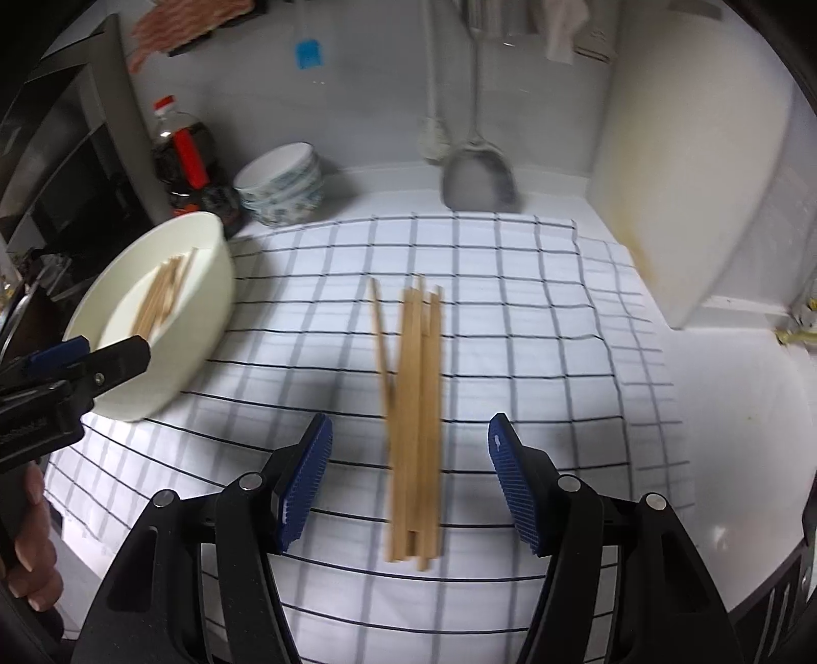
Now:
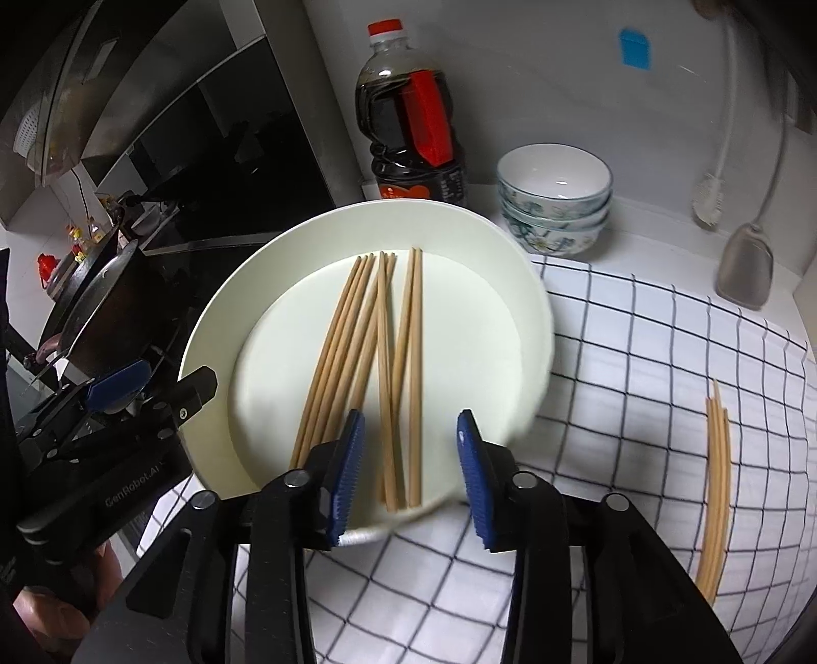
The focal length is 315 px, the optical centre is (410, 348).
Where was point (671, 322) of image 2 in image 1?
[368, 242]
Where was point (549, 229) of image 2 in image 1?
[265, 207]
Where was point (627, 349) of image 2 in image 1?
[324, 272]
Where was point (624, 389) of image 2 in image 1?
[314, 299]
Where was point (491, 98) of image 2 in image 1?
[244, 127]
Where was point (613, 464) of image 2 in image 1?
[295, 351]
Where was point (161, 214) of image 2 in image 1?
[58, 266]
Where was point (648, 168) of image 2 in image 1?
[369, 135]
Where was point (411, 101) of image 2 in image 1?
[178, 151]
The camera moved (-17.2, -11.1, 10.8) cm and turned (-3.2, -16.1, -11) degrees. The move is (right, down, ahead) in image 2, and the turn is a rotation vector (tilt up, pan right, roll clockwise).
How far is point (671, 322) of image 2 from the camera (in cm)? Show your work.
Same point in image 1: (368, 242)
Lens distortion: too large to triangulate
Depth by eye ≈ 21.9 cm
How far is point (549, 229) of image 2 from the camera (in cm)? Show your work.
Same point in image 1: (265, 207)
Lens distortion: too large to triangulate
Depth by eye ≈ 25.0 cm
